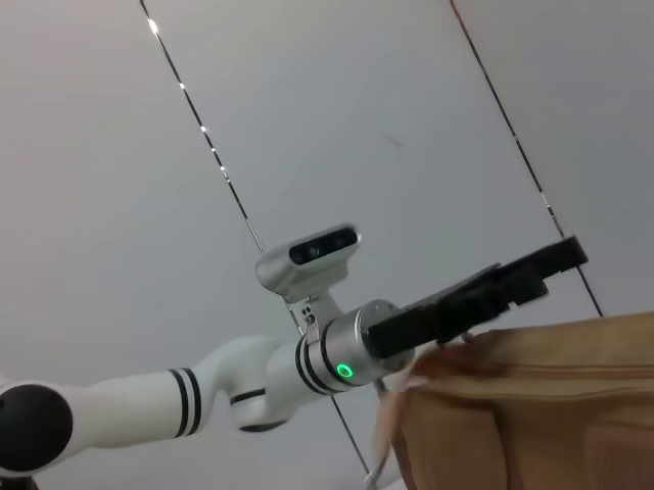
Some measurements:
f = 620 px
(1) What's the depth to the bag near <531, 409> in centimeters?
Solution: 33.4 cm from the camera.
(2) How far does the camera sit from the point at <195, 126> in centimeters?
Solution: Around 84.3 cm.
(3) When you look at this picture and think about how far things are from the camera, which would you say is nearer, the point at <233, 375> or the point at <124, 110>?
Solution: The closer one is the point at <233, 375>.
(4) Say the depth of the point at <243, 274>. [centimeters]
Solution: It's about 84.7 cm away.
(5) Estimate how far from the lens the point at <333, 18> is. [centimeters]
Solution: Estimated at 87.6 cm.
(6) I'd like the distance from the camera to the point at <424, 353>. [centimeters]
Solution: That's 42.4 cm.
